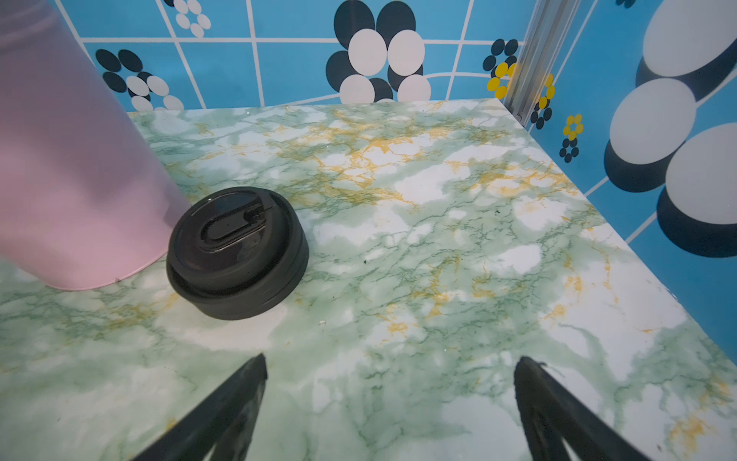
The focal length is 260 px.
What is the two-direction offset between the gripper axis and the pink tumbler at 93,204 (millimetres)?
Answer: left by 182 millimetres, then up by 27 millimetres
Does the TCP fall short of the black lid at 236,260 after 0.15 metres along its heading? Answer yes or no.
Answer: no
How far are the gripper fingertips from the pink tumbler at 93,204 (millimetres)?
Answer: 203 millimetres
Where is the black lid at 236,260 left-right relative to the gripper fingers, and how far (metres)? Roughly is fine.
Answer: left by 0.09 metres
